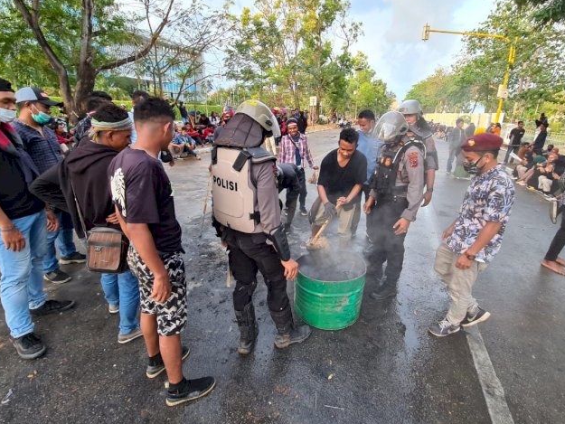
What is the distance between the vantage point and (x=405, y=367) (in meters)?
2.42

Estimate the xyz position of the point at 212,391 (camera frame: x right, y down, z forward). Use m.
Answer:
(-0.52, 1.37, 2.26)

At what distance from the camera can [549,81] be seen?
364 inches

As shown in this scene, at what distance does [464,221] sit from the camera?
253 centimetres

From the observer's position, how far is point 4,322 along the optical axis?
120 inches

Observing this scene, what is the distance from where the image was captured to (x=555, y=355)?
2.53m

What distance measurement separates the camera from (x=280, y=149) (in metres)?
5.64

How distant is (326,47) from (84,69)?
88.7ft

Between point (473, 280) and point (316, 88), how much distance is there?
32184 millimetres

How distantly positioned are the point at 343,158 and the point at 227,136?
1.75 meters

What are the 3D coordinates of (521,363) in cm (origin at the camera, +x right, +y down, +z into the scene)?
(213, 134, 245)

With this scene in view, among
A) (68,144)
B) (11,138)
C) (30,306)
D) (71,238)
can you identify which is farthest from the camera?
(68,144)

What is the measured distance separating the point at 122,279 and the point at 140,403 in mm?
935

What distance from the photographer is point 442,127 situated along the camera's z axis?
3486 centimetres

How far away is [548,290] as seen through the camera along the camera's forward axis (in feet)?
11.6

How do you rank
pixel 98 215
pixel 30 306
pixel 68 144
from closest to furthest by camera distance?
pixel 98 215 → pixel 30 306 → pixel 68 144

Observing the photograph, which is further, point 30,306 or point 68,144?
point 68,144

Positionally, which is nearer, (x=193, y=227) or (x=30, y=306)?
(x=30, y=306)

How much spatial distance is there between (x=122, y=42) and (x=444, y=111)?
221 feet

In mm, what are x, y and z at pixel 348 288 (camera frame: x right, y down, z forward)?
(611, 693, 2585)

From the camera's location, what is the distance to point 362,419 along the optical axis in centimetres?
202

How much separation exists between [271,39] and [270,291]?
26.6m
